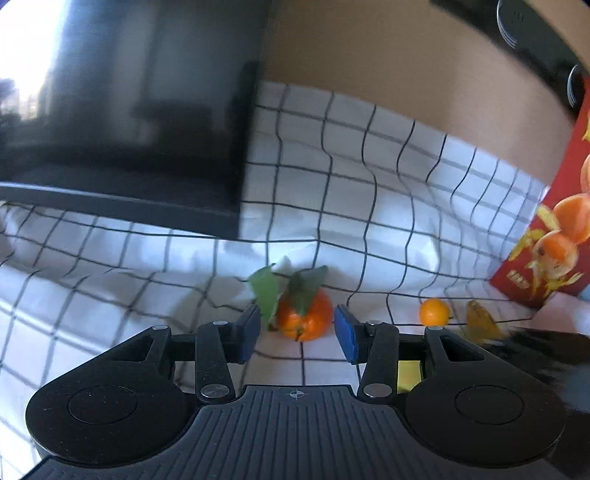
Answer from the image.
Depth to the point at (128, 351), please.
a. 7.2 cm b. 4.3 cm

a.

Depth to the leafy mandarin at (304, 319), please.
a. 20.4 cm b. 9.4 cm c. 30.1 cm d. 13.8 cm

a.

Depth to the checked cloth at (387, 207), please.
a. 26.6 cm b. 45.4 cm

a.

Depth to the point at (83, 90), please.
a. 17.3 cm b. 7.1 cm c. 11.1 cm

c.

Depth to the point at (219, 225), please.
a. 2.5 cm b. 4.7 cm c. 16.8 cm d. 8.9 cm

c.

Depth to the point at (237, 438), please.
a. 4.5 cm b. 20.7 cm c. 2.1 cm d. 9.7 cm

a.

